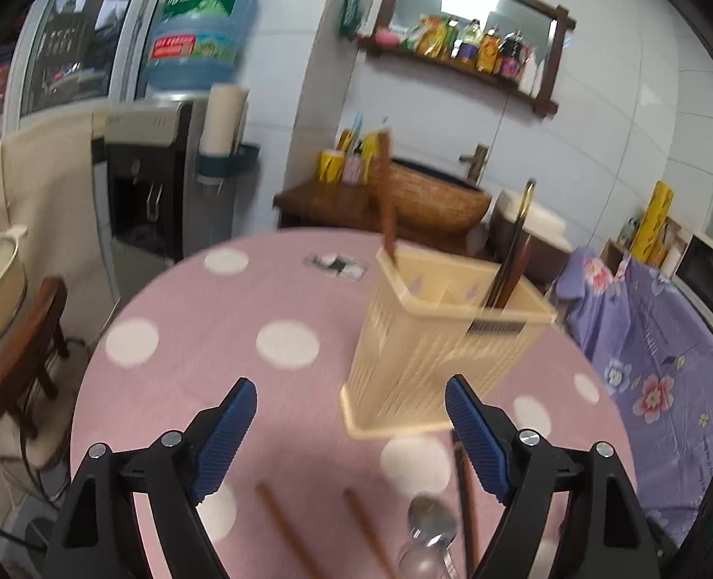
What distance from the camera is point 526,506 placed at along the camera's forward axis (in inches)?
1.71

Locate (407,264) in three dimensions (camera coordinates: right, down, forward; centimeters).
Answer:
(3.8, -1.9, 21.4)

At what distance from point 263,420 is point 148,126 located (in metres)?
0.663

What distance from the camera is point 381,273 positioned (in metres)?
0.190

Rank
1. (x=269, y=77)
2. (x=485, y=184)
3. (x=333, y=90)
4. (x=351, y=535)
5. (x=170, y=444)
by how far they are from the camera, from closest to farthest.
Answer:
(x=170, y=444)
(x=351, y=535)
(x=269, y=77)
(x=333, y=90)
(x=485, y=184)

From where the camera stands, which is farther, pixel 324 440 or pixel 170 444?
pixel 324 440

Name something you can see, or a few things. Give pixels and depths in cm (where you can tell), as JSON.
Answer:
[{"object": "dark-handled utensil", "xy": [512, 268], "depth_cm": 22.9}, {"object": "water dispenser", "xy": [161, 174]}, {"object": "pot", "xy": [0, 306]}, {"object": "cream perforated utensil basket", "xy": [441, 349], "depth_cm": 17.7}]

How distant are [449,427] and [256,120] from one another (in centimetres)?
84.1

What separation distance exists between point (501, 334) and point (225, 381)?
242mm

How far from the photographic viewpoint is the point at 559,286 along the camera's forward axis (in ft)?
2.163

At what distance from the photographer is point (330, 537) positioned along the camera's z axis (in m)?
0.155

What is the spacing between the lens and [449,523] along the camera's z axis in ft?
0.542

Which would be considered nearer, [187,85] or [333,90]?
[187,85]

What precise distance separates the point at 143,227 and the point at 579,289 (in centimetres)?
129.7

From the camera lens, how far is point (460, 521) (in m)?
0.177

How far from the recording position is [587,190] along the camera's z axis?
0.876 metres

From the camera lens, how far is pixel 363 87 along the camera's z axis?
0.916 m

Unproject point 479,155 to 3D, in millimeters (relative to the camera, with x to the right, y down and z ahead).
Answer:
(428, -473, 876)
